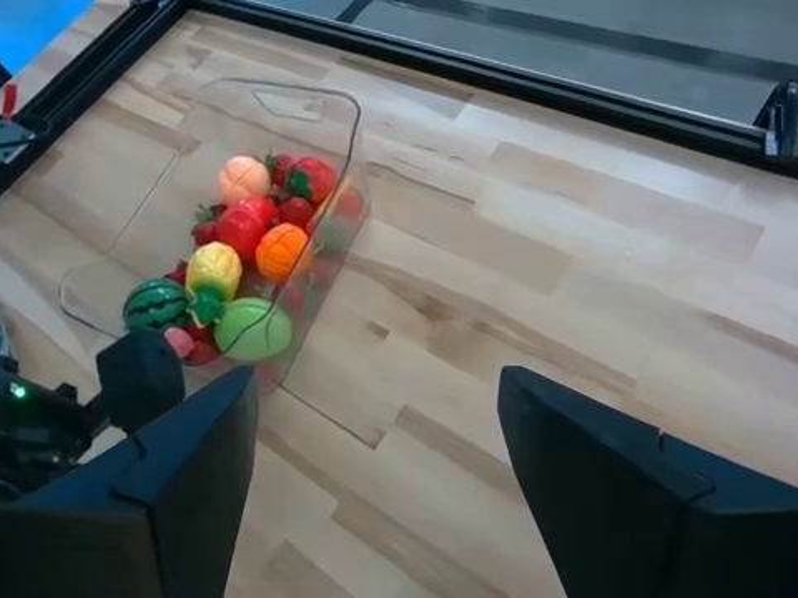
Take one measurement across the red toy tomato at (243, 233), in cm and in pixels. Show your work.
Physical size ≈ 4.0 cm
Opposite edges: (223, 216), (257, 245)
Apparent size = √((257 - 223)² + (245 - 216)²) = 45 px
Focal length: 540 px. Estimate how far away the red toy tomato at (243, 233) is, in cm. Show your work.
Depth = focal length × physical size / apparent size = 540 × 4.0 / 45 = 48.0 cm
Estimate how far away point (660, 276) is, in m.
0.415
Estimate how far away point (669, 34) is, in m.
1.644
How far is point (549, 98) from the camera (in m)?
0.515
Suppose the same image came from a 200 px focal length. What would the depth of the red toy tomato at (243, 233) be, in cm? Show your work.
Depth = focal length × physical size / apparent size = 200 × 4.0 / 45 = 17.8 cm
